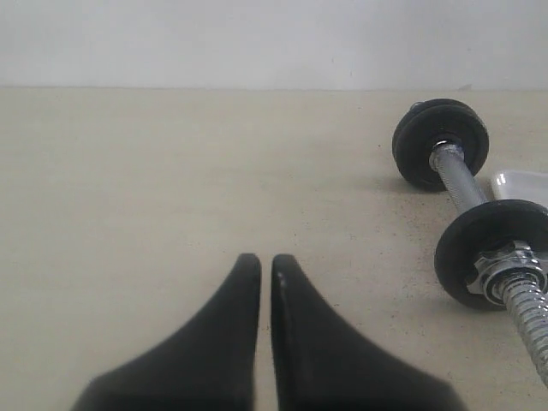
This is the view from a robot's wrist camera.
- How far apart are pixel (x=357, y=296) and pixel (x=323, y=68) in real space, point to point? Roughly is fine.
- Looks like 0.39 meters.
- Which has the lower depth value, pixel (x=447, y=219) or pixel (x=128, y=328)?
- The nearer one is pixel (x=128, y=328).
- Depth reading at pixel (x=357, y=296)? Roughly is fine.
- Close to 0.32 meters.
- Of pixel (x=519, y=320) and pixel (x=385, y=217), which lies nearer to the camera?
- Going with pixel (x=519, y=320).
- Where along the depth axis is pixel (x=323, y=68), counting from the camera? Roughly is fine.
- I'd say 0.62 meters.
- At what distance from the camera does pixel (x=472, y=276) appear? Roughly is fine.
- Roughly 0.27 meters from the viewpoint.
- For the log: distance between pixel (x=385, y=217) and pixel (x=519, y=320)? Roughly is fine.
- Roughly 0.17 meters in a straight line.
